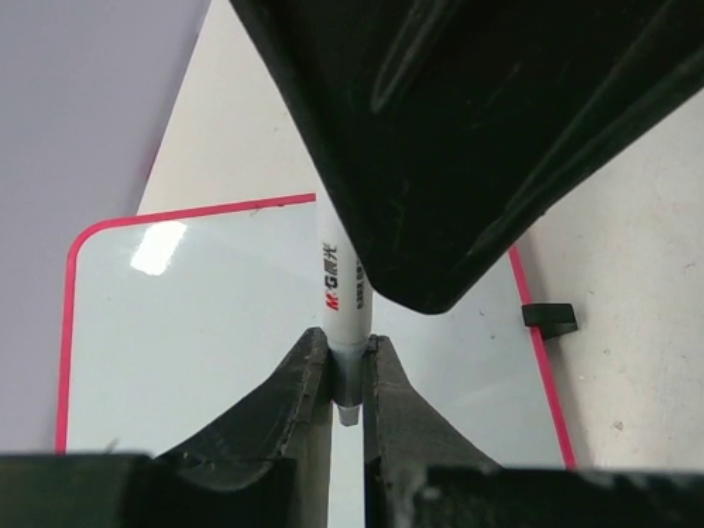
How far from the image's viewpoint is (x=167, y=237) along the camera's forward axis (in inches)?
15.35

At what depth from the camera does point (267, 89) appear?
1.999 ft

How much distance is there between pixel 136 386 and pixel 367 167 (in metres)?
0.31

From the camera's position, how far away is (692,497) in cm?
3.2

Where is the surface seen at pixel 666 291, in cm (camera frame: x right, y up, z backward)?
(18.6, -1.6, -35.3)

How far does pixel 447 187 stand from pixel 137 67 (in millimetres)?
658

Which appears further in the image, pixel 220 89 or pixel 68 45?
pixel 220 89

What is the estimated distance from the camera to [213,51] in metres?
0.68

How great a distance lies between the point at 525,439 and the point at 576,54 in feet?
1.00

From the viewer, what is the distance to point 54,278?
0.60 metres

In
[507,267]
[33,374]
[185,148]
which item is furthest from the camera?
[185,148]

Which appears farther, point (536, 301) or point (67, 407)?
point (536, 301)

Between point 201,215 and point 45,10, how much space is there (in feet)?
1.07

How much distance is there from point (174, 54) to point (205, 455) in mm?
692

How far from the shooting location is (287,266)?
15.00 inches

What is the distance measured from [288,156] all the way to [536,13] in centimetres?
51.2

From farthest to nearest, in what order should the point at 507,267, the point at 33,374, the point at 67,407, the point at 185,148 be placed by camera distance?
the point at 185,148 > the point at 33,374 > the point at 507,267 > the point at 67,407

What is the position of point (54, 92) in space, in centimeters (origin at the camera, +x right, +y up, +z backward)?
(-28.1, 16.2, -58.6)

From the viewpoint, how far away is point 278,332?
0.36 m

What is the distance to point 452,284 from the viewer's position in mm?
90

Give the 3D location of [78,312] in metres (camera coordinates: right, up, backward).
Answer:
(-0.164, -0.029, -0.369)

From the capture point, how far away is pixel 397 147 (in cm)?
7.4

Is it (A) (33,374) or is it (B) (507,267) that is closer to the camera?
(B) (507,267)
